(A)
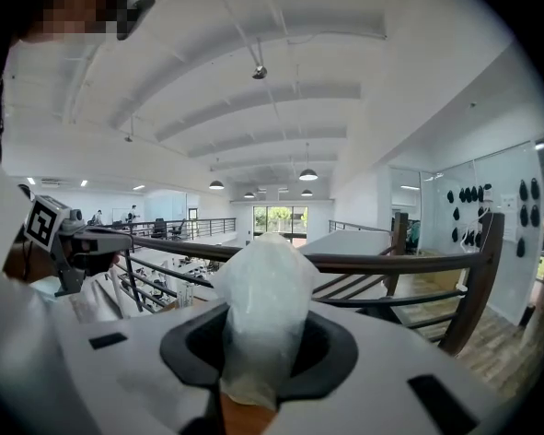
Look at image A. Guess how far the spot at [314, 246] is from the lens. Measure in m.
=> 1.91 metres
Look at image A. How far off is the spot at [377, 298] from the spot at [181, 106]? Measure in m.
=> 5.24 metres
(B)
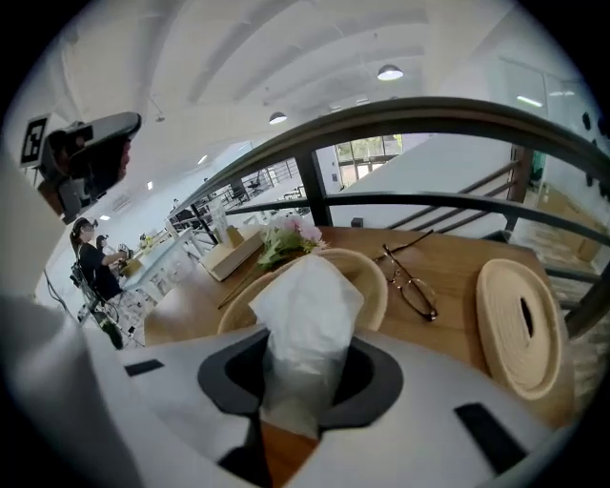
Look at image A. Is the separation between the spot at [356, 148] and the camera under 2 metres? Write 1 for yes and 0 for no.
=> 0
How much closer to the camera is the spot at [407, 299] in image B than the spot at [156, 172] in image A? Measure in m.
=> 3.50 metres
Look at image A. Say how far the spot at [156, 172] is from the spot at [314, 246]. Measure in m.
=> 5.15 metres
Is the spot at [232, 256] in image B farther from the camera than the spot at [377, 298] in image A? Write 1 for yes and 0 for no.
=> 0
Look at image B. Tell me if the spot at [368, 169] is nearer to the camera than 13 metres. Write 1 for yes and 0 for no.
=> 1
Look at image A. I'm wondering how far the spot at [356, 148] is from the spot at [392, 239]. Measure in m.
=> 2.41 metres
